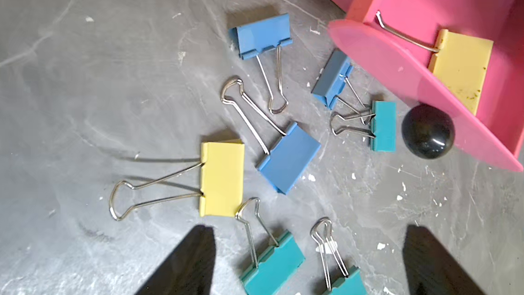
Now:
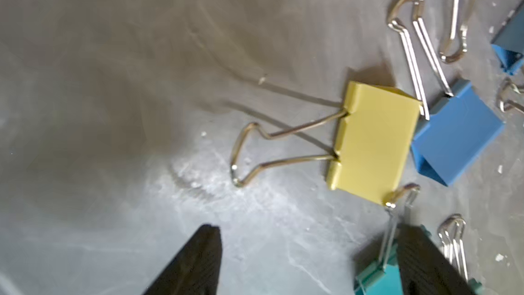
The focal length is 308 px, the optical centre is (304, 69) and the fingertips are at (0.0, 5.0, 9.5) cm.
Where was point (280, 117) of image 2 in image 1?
[154, 176]
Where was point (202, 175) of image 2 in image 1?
[103, 225]
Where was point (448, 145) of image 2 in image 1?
[284, 168]
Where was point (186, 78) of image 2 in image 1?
[84, 166]
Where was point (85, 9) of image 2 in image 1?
[15, 142]
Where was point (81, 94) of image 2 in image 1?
[16, 191]
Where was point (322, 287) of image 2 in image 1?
[216, 293]
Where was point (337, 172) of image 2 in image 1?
[203, 203]
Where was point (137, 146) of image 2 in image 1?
[55, 215]
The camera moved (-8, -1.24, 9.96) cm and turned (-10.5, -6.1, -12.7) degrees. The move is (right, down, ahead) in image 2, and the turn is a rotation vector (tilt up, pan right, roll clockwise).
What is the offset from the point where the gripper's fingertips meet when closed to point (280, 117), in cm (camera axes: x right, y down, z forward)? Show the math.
In image 1: (154, 176)
Lens distortion: small
Without the rotation = (154, 176) rotated by (10.5, 6.1, 12.7) degrees = (185, 84)
Parallax in x = 185 - 280 = -95 px
Pixels from centre = 185 - 304 = -119 px
Depth = (focal length · move right - pixels from centre · move ahead) / parallax = (308 · (-8) - (-119) · 9.96) / (-95) = (-2464 - (-1185.24)) / (-95) = -1278.76 / (-95) = 13.5 cm
Right of the camera = (x - centre x) · depth / focal length = (280 - 304) · 13.5 / 308 = -1.1 cm
Down from the camera = (y - centre y) · depth / focal length = (117 - 69) · 13.5 / 308 = 2.1 cm
Offset = (right, down, depth) - fingertips = (-1.1, 2.1, 13.5) - (0.0, 5.0, 9.5) = (-1.1, -2.9, 4.0) cm
Between the fingers? no
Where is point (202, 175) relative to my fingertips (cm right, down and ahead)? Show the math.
In image 1: (103, 225)
Lens distortion: small
Without the rotation = (103, 225) rotated by (10.5, 6.1, 12.7) degrees = (137, 115)
Parallax in x = 137 - 202 = -65 px
Pixels from centre = 137 - 304 = -167 px
Depth = (focal length · move right - pixels from centre · move ahead) / parallax = (308 · (-8) - (-167) · 9.96) / (-65) = (-2464 - (-1663.32)) / (-65) = -800.68 / (-65) = 12.3 cm
Right of the camera ≈ -4.1 cm
Down from the camera ≈ 4.0 cm
Offset = (right, down, depth) - fingertips = (-4.1, 4.0, 12.3) - (0.0, 5.0, 9.5) = (-4.1, -1.0, 2.8) cm
Between the fingers? no
